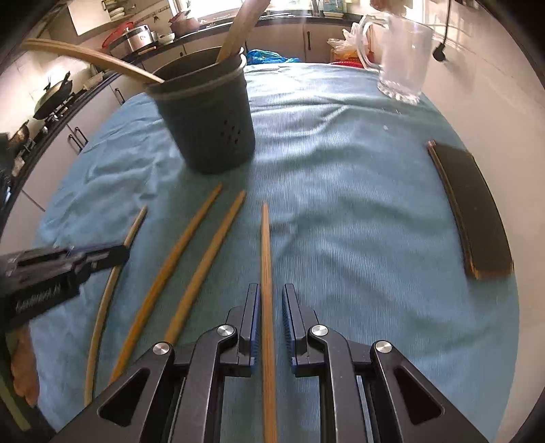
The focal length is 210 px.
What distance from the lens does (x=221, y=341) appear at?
0.067m

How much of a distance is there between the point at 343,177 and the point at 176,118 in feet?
0.467

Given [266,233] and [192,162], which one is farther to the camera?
[192,162]

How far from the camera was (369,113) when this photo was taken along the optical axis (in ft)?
0.688

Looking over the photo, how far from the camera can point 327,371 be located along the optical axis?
0.052 m

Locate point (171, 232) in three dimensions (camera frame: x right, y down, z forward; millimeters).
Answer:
(-80, -3, 160)

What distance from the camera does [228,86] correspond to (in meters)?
0.117

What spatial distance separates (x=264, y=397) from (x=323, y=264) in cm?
9.3

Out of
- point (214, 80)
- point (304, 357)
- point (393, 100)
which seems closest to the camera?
point (304, 357)

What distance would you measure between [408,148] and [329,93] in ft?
0.468

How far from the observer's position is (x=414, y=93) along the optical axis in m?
0.214

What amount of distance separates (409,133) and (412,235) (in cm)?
14.9

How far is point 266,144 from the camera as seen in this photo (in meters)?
0.194

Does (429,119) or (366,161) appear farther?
(429,119)

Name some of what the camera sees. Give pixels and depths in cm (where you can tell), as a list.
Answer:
- glossy dark phone (469,208)
- clear glass mug (403,55)
- matt dark plastic holder (207,112): 12.6 cm

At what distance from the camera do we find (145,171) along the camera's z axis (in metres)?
0.202

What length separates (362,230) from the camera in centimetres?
14.1

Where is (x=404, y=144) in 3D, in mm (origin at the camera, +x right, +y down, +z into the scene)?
(151, -101, 180)
